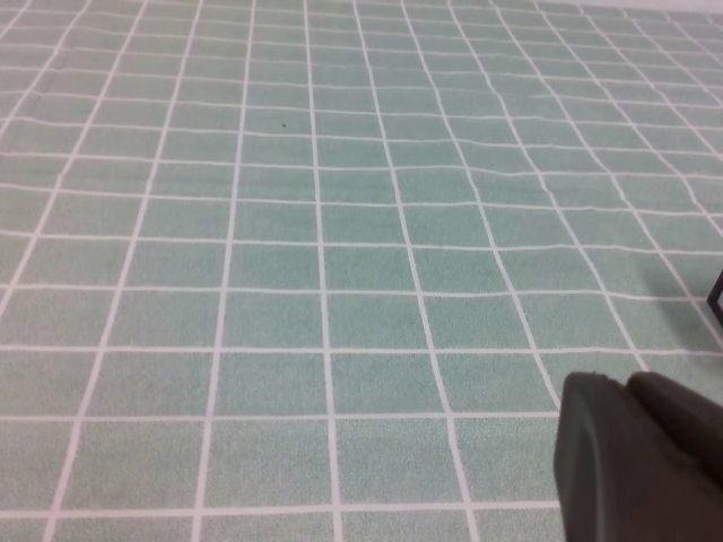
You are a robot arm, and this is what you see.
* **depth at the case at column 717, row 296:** 38.4 centimeters.
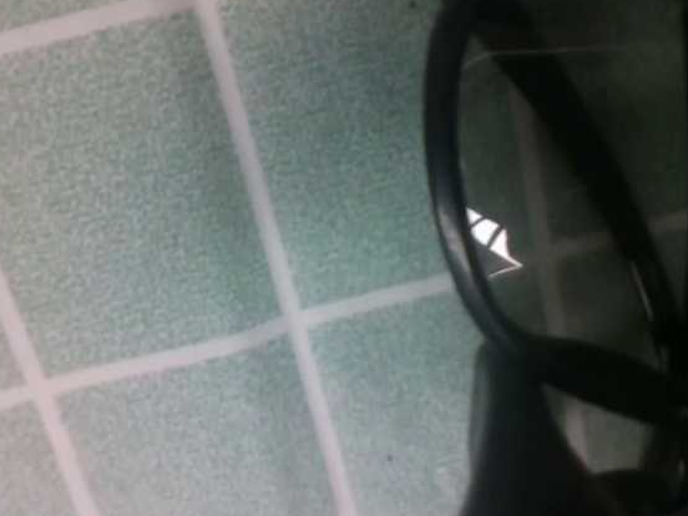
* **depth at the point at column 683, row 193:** 11.1 centimeters.
